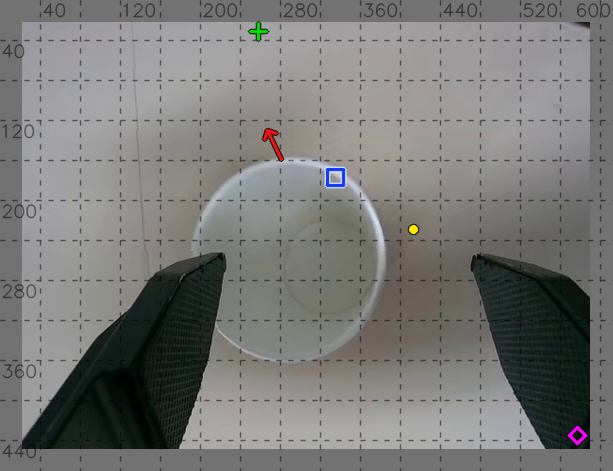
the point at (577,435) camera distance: 2.5 inches
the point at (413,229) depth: 7.9 inches
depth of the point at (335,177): 6.7 inches
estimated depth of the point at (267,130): 9.2 inches
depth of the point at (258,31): 9.6 inches
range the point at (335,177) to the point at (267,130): 3.3 inches
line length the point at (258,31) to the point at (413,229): 6.5 inches
